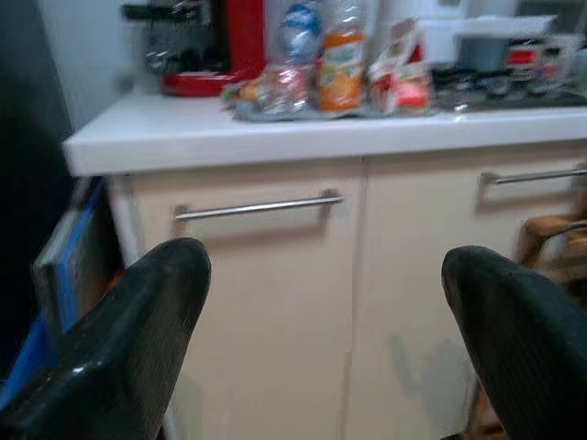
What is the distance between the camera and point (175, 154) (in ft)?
1.291

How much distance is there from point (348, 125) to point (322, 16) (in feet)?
0.471

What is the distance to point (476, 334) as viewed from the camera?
0.084m

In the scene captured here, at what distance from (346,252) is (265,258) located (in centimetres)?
11.5

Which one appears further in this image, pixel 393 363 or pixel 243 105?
pixel 393 363

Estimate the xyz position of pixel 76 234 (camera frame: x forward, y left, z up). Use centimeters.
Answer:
(36.9, 21.6, -1.2)

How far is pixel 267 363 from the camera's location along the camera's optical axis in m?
0.565

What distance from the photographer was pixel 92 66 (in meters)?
0.834

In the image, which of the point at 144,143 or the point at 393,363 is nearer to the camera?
the point at 144,143

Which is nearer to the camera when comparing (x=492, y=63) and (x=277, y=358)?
(x=277, y=358)

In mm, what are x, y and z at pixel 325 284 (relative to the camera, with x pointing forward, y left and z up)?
(534, -43, -90)

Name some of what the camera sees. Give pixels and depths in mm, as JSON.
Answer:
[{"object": "cabinet handle", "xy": [256, 208], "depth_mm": 435}, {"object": "juice bottle", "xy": [341, 79], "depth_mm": 461}]

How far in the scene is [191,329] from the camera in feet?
0.299

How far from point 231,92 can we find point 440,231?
1.202ft

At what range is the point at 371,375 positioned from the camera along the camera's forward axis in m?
0.647

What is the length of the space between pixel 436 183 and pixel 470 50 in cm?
45.9

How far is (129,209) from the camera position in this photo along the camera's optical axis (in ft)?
1.360

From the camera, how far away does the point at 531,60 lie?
832mm
